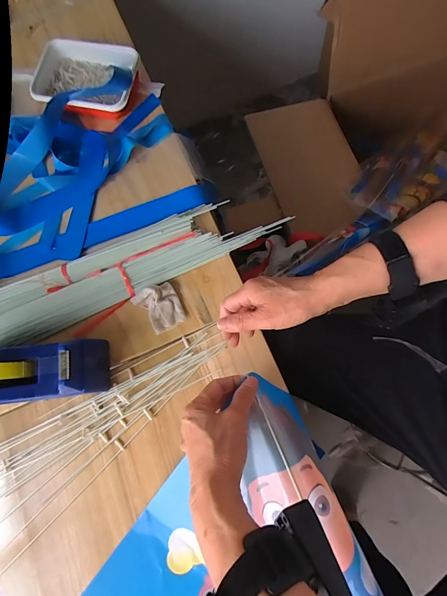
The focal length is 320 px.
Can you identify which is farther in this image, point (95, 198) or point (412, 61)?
point (412, 61)

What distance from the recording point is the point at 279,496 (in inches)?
13.64

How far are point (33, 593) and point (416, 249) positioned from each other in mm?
588

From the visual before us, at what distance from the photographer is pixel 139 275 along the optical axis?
1.499 feet

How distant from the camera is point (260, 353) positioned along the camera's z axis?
44.0cm

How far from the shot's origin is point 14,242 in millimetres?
493

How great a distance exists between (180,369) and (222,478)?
0.625ft

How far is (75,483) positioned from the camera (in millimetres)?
415

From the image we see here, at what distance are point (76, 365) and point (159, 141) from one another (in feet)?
1.202

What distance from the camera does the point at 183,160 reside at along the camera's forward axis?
0.492 metres

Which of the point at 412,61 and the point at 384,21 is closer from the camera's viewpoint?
the point at 384,21

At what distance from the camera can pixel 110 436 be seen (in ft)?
1.394

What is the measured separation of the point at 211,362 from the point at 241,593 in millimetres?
254

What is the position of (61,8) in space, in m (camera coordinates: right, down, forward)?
(-0.303, -0.541, 0.593)

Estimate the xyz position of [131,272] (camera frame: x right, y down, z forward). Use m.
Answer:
(-0.132, -0.037, 0.458)

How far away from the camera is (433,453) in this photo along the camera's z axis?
383 mm

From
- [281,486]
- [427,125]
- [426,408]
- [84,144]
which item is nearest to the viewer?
[281,486]

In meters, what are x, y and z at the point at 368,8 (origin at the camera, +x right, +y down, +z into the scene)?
(0.304, -0.608, 0.666)

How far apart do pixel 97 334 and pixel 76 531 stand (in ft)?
0.820

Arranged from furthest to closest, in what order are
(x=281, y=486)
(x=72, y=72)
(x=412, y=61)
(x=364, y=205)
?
(x=412, y=61)
(x=364, y=205)
(x=72, y=72)
(x=281, y=486)

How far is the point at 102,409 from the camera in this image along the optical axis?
430mm

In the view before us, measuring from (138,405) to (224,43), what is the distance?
40.98 inches

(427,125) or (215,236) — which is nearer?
(215,236)
